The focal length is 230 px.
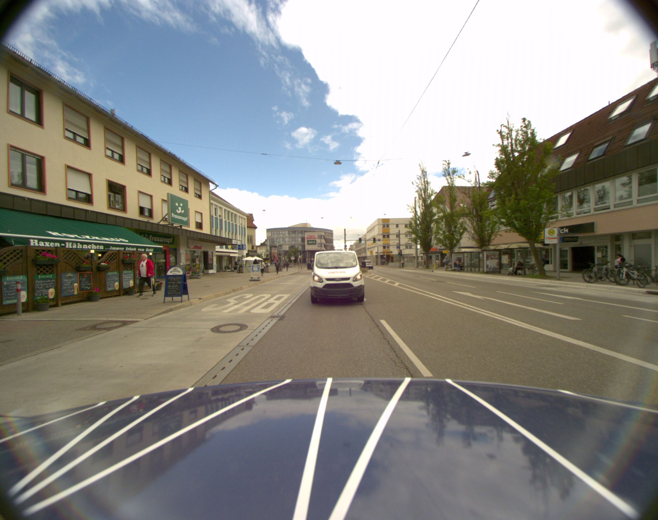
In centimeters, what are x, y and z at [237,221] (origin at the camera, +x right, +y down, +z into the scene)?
(-1516, -665, 3774)

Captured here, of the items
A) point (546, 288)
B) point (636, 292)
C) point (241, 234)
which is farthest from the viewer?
point (241, 234)

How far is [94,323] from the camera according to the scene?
6.06 meters

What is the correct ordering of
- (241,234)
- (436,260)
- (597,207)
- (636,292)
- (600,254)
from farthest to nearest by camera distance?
(436,260) > (241,234) > (600,254) > (597,207) > (636,292)

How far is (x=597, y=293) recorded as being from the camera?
10492 mm

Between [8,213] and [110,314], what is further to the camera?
[8,213]

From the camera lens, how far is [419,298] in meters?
9.12

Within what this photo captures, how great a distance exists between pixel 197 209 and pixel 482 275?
26.9 m

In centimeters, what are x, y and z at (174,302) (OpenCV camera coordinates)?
(-590, 150, 872)

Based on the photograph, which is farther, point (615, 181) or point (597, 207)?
point (597, 207)

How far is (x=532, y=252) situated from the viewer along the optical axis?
57.1 ft

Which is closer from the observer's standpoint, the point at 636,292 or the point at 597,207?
the point at 636,292

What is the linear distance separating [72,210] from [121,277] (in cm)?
349

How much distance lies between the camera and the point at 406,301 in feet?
28.9

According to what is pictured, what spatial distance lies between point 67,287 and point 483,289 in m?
16.8

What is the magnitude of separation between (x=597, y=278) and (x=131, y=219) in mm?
27926

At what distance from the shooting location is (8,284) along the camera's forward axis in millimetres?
6207

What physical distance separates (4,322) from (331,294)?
29.2 ft

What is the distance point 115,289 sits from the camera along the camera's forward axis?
923cm

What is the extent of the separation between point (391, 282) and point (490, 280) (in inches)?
297

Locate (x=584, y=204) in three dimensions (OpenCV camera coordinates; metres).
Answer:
(21.79, -4.97, 19.84)

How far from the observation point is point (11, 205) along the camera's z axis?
781cm

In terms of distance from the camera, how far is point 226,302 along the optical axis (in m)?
9.42
